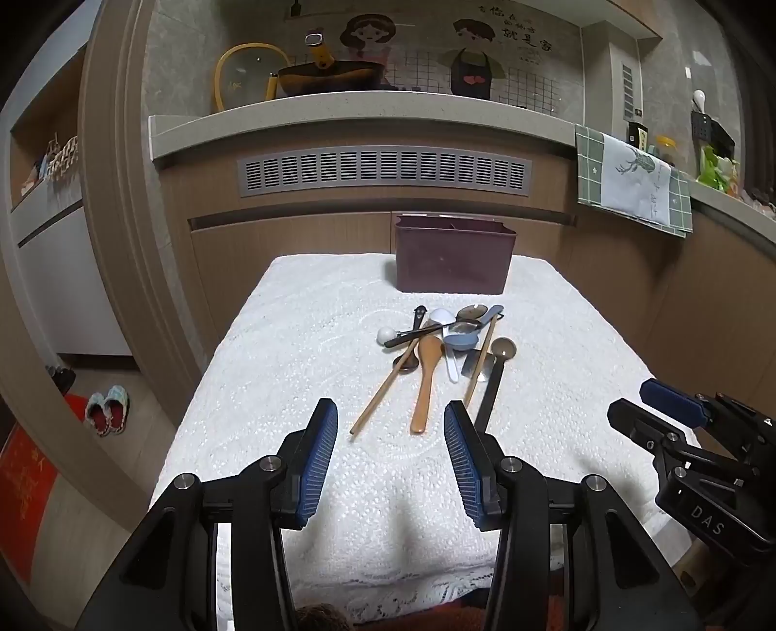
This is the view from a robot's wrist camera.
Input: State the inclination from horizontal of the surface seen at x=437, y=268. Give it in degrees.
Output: 89°
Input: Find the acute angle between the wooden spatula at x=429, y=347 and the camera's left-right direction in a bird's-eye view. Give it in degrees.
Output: 82°
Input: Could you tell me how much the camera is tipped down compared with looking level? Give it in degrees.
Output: 32°
